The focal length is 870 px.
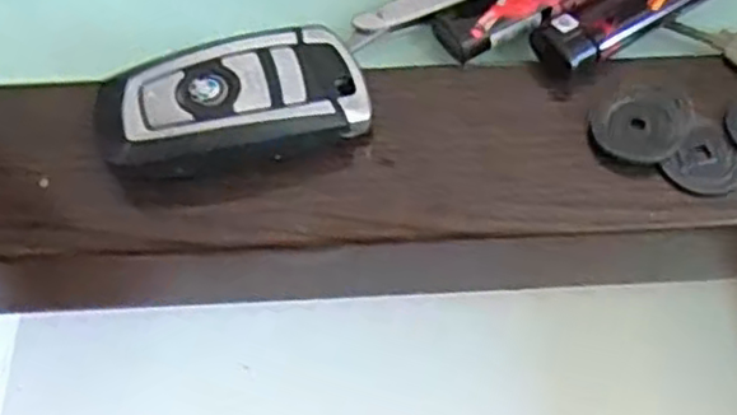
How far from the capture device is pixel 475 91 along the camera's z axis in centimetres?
26.0

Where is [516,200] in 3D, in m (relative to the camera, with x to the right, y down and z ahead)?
(0.042, -0.002, 0.242)

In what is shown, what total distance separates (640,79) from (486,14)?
0.167 feet

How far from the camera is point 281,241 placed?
0.789ft

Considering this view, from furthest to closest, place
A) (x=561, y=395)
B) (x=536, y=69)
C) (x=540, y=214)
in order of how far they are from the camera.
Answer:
1. (x=561, y=395)
2. (x=536, y=69)
3. (x=540, y=214)

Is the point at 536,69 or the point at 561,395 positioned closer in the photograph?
the point at 536,69

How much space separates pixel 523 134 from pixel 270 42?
0.079m

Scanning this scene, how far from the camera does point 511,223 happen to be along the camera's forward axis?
239 mm

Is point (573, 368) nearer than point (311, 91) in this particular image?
No

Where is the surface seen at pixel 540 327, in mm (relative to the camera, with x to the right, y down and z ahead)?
(77, 54, 385)

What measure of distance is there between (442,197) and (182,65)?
83 mm

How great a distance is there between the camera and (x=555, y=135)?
0.248 metres

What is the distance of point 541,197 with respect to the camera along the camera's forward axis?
0.241 metres

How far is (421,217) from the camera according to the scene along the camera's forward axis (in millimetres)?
243

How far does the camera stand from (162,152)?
0.790ft

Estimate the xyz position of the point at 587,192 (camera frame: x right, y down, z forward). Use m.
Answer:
(0.062, -0.004, 0.240)

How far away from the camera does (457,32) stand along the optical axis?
0.860 ft

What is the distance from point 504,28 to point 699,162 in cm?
7.1

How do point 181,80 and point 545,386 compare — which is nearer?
point 181,80

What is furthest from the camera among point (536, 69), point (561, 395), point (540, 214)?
point (561, 395)

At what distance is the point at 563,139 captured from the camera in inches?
9.74

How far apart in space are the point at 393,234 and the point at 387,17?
7.6 centimetres

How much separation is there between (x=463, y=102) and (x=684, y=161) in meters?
0.066
